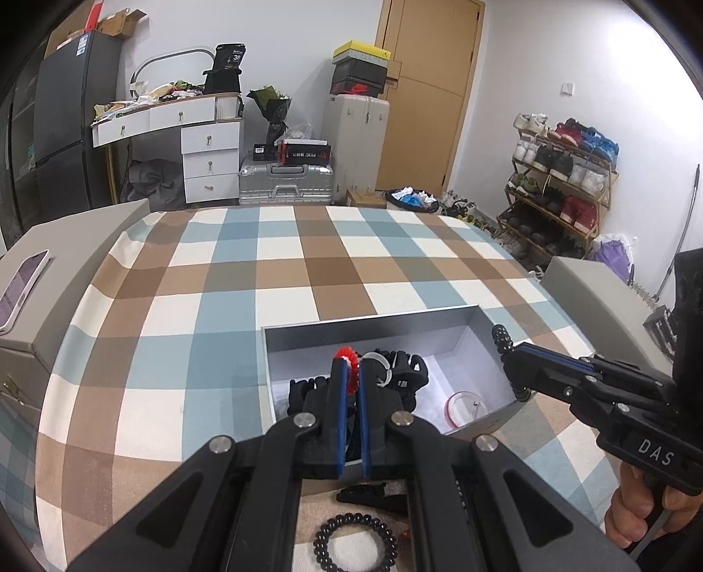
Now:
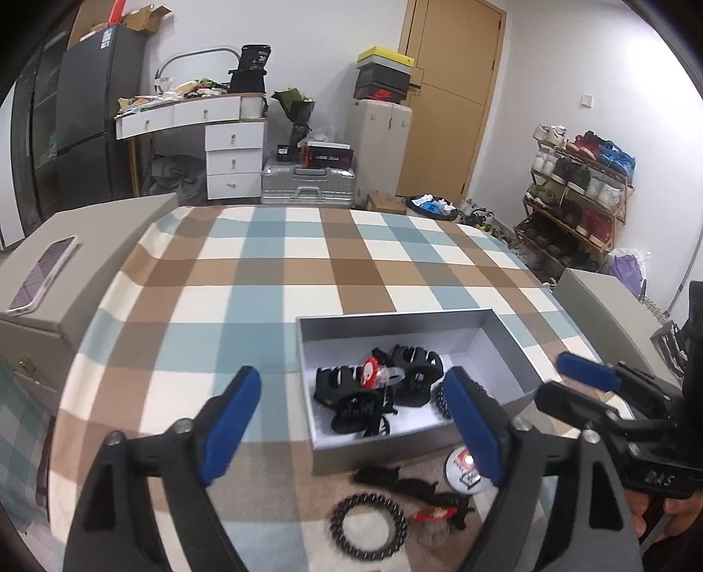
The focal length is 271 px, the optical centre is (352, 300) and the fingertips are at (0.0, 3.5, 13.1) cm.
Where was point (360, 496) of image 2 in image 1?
[344, 516]
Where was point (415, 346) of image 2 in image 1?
[396, 349]
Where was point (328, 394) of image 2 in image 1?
[301, 409]
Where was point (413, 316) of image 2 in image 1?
[393, 318]
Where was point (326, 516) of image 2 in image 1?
[309, 539]
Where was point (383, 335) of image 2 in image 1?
[362, 340]
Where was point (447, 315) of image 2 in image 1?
[431, 315]
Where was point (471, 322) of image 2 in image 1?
[457, 320]
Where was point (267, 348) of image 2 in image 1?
[239, 359]
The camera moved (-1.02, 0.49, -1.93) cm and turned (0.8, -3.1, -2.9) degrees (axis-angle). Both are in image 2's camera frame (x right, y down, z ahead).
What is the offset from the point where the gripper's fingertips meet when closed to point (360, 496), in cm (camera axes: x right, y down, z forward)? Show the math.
Match in image 1: (344, 516)
Lens distortion: too large to triangulate
Depth by eye ~ 14.7 cm
Right of the camera ~ 0.5 cm
Down from the camera ~ 13.1 cm
Offset = (right, down, depth) - fingertips = (0.5, 13.1, 14.7) - (0.0, 3.5, 13.1) = (0.5, 9.6, 1.6) cm
Between the fingers? no
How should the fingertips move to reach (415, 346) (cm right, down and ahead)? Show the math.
Match in image 1: (396, 349)
Lens distortion: small
Corrected for the turn = (396, 349) rotated by (-0.8, 3.1, 2.9) degrees = (409, 356)
Disparity in y = 356 - 346 = 10 px
Pixels from centre = 356 - 300 = 56 px
Depth = (focal length * move down - pixels from centre * move ahead) / disparity = (271 * 0.49 - 56 * (-1.93)) / 10 = (132.79 - (-108.08)) / 10 = 240.87 / 10 = 24.1 cm
Right of the camera ~ 5.8 cm
Down from the camera ~ 4.2 cm
Offset = (right, down, depth) - fingertips = (5.8, 4.2, 24.1) - (0.0, 3.5, 13.1) = (5.8, 0.7, 11.0) cm
Between the fingers? no
